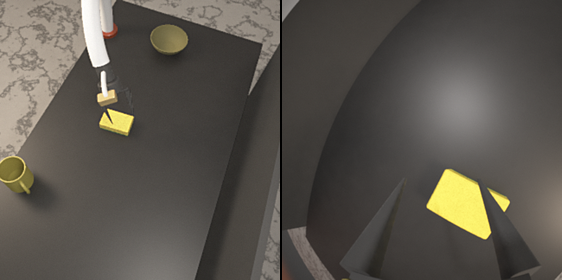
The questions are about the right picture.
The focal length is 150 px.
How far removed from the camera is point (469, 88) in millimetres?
265

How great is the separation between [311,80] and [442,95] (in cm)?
39.9

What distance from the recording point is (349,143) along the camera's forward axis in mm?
373

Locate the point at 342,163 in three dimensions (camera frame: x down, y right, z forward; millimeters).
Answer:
(65, -224, 376)

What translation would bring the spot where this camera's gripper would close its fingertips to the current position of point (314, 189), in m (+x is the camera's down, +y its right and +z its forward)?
(0.135, -0.424, 0.279)

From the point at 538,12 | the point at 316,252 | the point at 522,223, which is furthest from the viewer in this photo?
the point at 316,252

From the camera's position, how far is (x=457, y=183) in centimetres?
21.4

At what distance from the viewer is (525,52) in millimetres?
226

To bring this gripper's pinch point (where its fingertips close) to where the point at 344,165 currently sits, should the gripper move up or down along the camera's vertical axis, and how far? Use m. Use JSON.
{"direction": "down", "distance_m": 0.027}

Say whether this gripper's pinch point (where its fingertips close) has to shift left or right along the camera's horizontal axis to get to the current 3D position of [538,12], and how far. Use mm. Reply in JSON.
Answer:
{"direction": "right", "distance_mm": 292}

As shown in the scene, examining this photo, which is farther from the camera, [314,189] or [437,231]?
[314,189]

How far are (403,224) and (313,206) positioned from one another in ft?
1.371

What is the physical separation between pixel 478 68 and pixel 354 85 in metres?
0.356

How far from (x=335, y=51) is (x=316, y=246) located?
0.748 metres

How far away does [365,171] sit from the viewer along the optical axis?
335mm

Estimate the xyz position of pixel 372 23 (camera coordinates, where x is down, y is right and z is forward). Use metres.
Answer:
(-0.401, -0.184, 0.391)

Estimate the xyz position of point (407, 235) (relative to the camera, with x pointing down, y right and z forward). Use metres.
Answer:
(0.198, -0.036, 0.269)

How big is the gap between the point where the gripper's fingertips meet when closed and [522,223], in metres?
0.182

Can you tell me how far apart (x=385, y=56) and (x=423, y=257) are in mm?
513

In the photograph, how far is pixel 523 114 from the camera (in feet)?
0.711

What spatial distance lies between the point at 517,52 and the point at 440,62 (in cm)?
17.5

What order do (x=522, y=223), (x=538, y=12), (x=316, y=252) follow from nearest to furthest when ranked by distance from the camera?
(x=522, y=223), (x=538, y=12), (x=316, y=252)

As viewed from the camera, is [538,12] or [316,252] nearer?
[538,12]

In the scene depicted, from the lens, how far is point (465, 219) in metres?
0.199

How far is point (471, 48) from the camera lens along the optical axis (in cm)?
27.7

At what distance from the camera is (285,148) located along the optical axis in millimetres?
359
